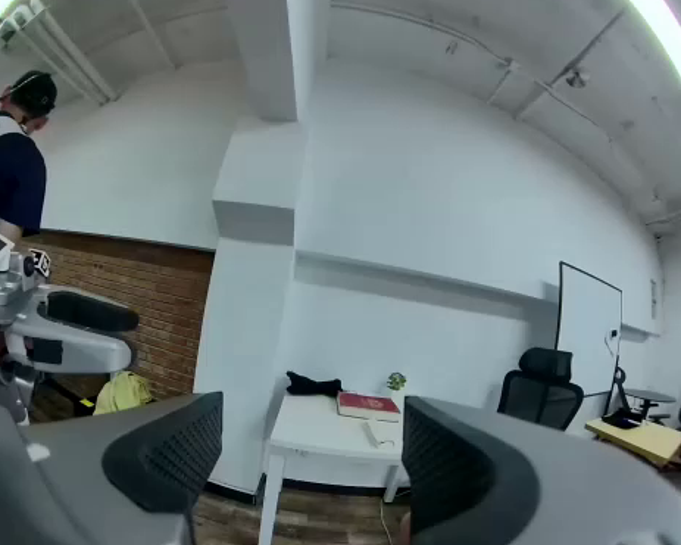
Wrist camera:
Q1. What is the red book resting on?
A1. The white table.

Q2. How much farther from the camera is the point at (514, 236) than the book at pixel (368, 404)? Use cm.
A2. 37.6 cm.

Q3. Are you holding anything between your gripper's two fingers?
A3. No, there is nothing held between my gripper's fingers.

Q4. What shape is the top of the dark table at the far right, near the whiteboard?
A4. The top of that dark table is round.

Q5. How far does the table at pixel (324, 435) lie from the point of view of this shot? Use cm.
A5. 63.3 cm.

